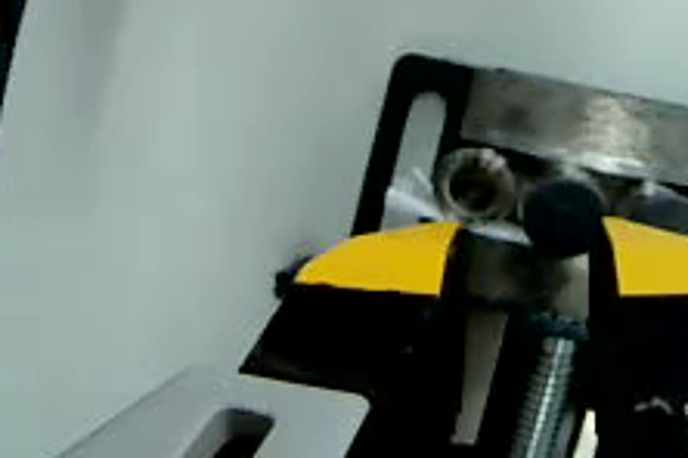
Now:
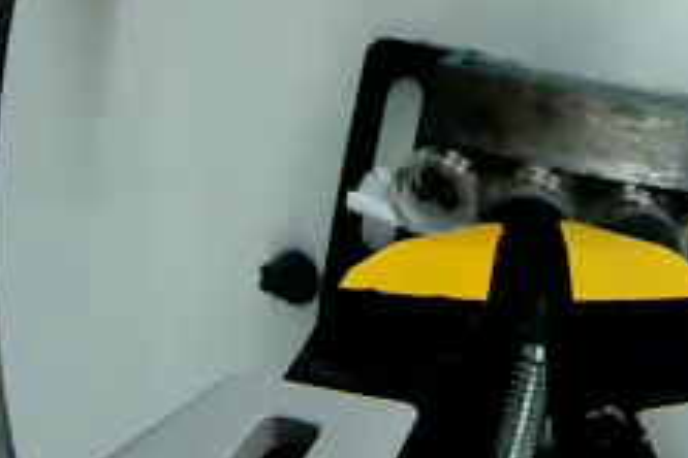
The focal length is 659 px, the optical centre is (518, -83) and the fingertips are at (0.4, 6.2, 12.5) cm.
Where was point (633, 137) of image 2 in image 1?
[653, 139]
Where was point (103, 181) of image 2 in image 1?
[102, 189]
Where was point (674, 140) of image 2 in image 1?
out of view
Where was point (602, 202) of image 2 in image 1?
[627, 198]
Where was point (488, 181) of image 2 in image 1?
[521, 178]
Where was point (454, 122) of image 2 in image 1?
[490, 123]
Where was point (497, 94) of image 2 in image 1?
[529, 99]
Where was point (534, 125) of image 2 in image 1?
[564, 127]
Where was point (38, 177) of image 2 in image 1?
[40, 182]
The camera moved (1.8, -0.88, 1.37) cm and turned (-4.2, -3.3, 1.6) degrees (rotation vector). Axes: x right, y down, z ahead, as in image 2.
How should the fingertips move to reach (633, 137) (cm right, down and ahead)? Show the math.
Match in image 1: (653, 139)
Lens distortion: large, but it has little effect on this depth
Without the rotation = (653, 139) rotated by (4.2, 3.3, -1.6) degrees = (695, 85)
Disparity in x = 695 − 633 = 62 px
Pixels from centre = 695 − 518 = 177 px
Depth = (focal length × move right − pixels from centre × move ahead) ÷ disparity = (659 × 1.8 − 177 × 1.37) ÷ 62 = (1186.2 − 242.49) ÷ 62 = 943.71 ÷ 62 = 15.2 cm
Right of the camera ≈ 2.8 cm
Down from the camera ≈ 5.4 cm
Offset = (right, down, depth) − fingertips = (2.8, 5.4, 15.2) − (0.4, 6.2, 12.5) = (2.4, -0.8, 2.7) cm
Is that point where the fingertips would close? no
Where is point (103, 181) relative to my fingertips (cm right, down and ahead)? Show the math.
Match in image 1: (102, 189)
Lens distortion: too large to triangulate
Depth by eye ≈ 19.4 cm
Right of the camera ≈ -15.3 cm
Down from the camera ≈ 9.7 cm
Offset = (right, down, depth) − fingertips = (-15.3, 9.7, 19.4) − (0.4, 6.2, 12.5) = (-15.7, 3.5, 6.9) cm
Is that point where the fingertips would close? no
